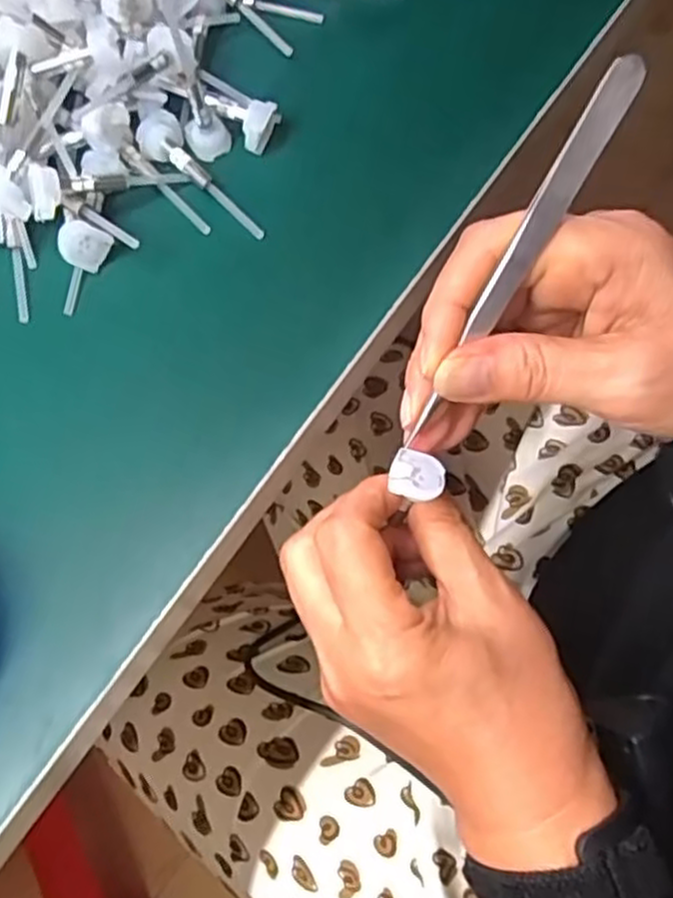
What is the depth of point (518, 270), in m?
0.221
